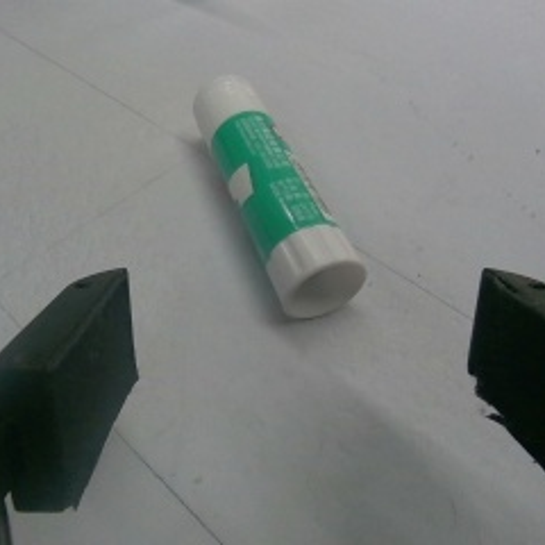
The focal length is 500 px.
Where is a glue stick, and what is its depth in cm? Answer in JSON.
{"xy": [307, 253], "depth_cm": 13.4}
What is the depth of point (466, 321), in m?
0.151
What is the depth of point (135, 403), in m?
0.133
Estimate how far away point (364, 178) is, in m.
0.189
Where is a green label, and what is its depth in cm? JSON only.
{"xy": [271, 187], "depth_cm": 14.8}
